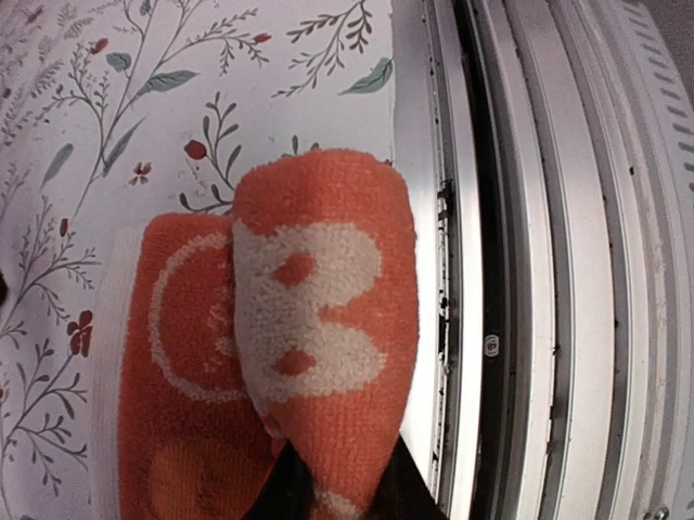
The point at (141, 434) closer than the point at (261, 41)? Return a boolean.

true

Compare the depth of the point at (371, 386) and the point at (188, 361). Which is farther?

the point at (188, 361)

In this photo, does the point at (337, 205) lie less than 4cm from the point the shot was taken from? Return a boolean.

false

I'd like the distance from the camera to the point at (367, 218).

7.6cm

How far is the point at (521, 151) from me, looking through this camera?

12.9cm

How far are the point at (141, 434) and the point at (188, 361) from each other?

3.1cm

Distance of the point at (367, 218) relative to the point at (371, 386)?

3.4cm

